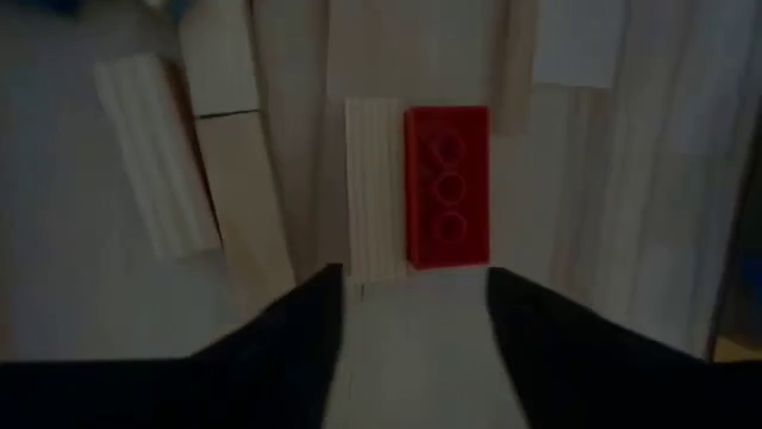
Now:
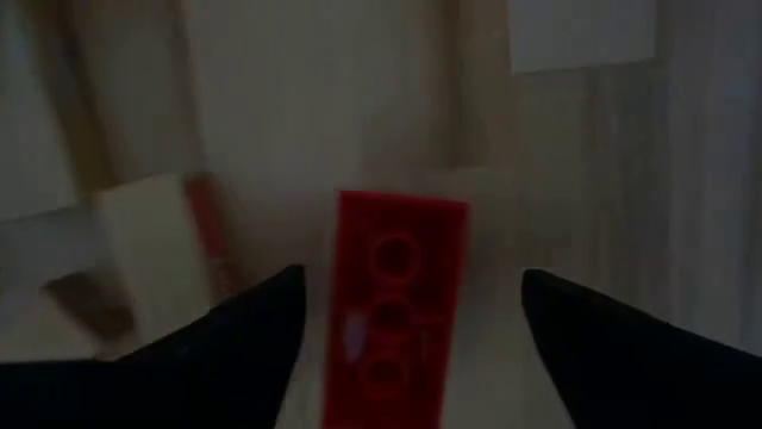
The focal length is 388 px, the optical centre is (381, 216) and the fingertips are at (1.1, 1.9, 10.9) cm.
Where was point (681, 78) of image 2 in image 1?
[624, 107]
